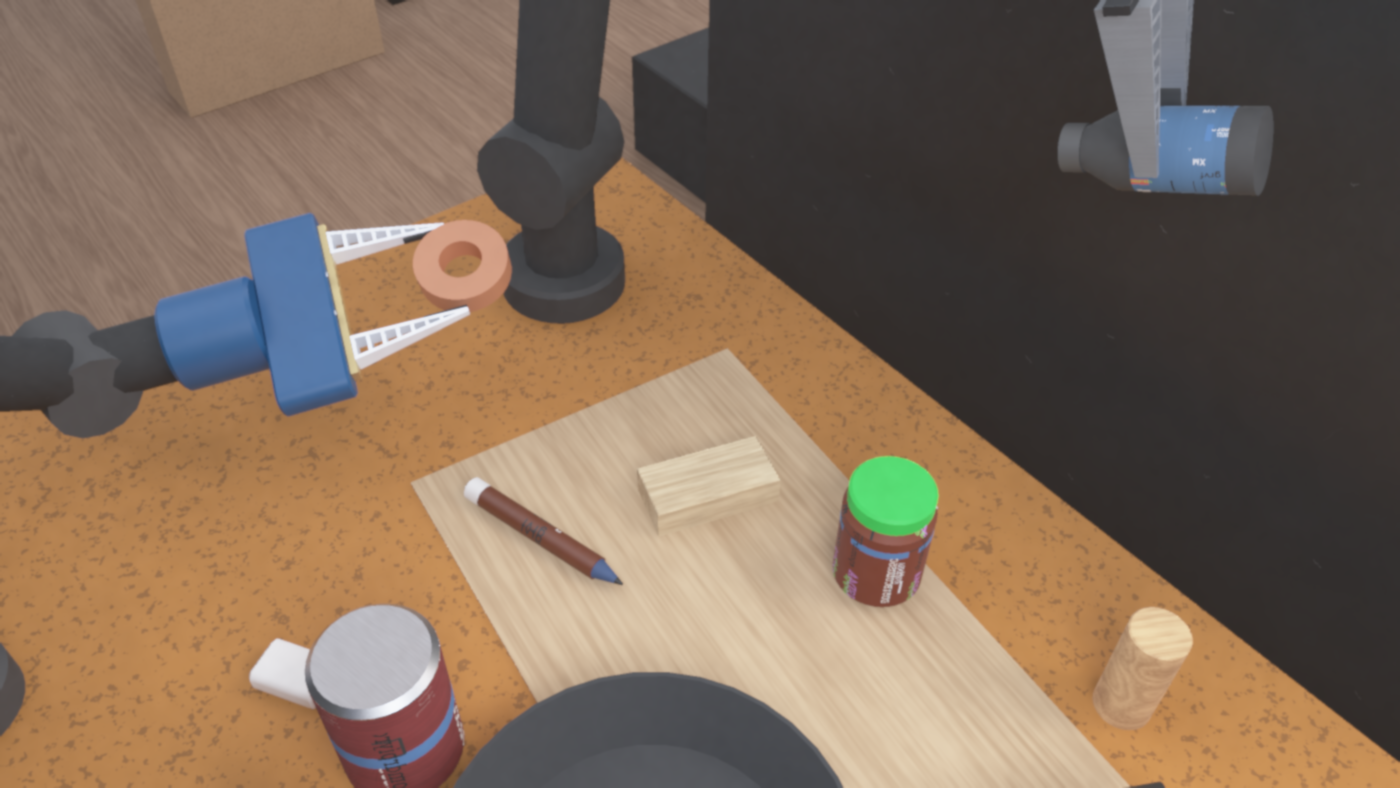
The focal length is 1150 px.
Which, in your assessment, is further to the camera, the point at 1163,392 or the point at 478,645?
the point at 1163,392

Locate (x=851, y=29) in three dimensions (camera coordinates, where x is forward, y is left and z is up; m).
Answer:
(1.031, -0.136, 0.327)

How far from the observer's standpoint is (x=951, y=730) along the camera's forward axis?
28.63 inches

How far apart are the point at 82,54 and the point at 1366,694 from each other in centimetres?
283.4

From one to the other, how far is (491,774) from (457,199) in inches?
69.92

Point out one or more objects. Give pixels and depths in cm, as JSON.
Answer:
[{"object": "cylinder", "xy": [1142, 667], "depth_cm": 68.3}]

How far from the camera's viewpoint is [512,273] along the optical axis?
986 millimetres

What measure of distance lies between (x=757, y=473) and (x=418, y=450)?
26.5cm

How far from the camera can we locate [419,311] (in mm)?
1003

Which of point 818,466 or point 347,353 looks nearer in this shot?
point 347,353

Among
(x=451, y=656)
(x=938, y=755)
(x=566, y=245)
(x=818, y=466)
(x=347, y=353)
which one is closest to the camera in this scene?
(x=938, y=755)

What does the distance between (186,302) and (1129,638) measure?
2.167 ft

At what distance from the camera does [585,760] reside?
0.706 m

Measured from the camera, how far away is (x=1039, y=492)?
86.8 centimetres

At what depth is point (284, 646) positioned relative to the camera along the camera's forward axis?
0.747 metres

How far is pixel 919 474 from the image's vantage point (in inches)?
29.52

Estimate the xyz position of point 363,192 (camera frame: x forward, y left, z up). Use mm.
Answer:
(2309, 677, 405)

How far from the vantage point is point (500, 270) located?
33.15 inches
